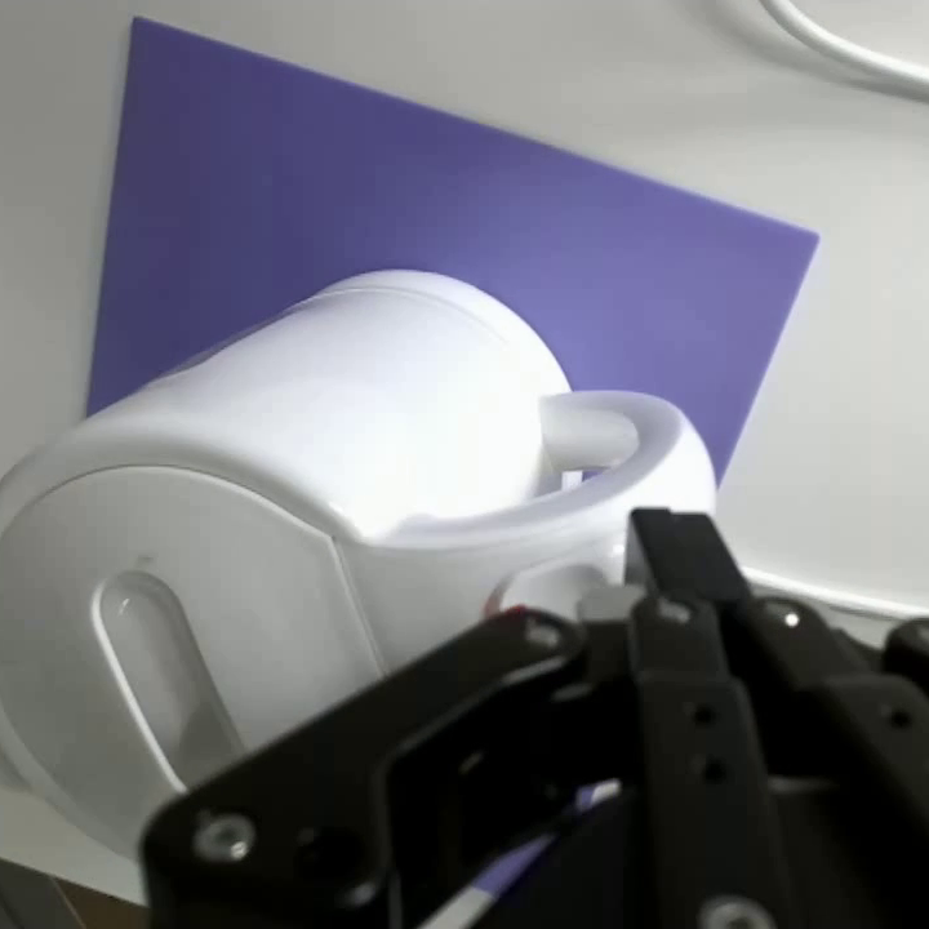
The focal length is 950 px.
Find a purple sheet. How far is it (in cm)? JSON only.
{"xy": [301, 182], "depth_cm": 35.7}
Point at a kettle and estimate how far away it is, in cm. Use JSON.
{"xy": [284, 518], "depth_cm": 19.7}
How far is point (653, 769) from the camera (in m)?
0.089
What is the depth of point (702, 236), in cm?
33.4
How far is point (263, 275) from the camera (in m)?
0.373
